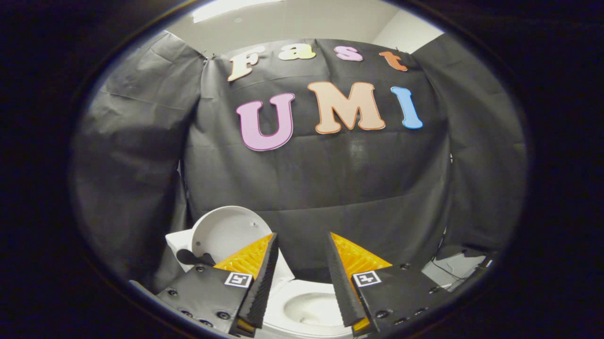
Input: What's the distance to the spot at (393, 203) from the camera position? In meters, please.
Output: Its depth is about 0.646 m.
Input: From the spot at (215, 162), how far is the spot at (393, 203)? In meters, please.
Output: They're about 0.893 m apart.
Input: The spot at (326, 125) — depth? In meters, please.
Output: Looks like 0.625 m.
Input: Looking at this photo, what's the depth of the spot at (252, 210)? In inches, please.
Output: Somewhere near 26.4 in.
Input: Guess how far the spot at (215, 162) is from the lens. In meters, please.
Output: Depth: 0.668 m.
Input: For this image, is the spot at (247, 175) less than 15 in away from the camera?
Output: no
